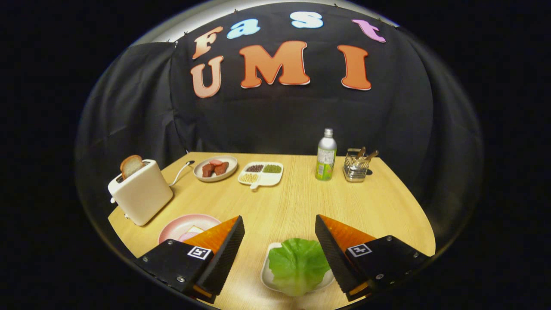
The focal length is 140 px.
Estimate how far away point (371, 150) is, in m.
0.645
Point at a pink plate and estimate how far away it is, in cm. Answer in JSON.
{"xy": [203, 221], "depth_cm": 29.5}
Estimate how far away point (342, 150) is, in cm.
69.7
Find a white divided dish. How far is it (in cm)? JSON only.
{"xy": [268, 179], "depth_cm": 47.7}
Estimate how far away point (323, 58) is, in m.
0.473
